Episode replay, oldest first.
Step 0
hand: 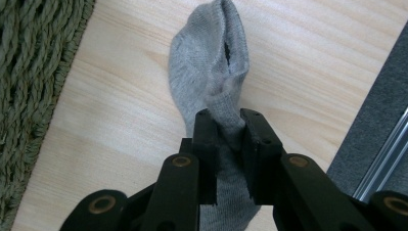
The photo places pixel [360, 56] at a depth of 14.2 cm.
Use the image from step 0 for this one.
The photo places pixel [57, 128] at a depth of 15.4 cm.
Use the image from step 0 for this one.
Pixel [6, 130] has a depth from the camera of 11.6 cm.
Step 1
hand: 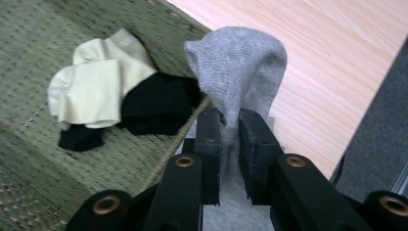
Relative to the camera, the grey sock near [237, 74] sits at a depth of 9.0 cm.
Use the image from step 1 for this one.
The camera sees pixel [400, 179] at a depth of 100.1 cm.
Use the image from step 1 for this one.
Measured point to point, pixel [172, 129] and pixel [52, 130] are 16.5 cm apart.
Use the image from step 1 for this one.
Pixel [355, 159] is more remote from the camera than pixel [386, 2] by 66.3 cm.
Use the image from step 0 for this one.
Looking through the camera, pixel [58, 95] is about 14.7 cm away.
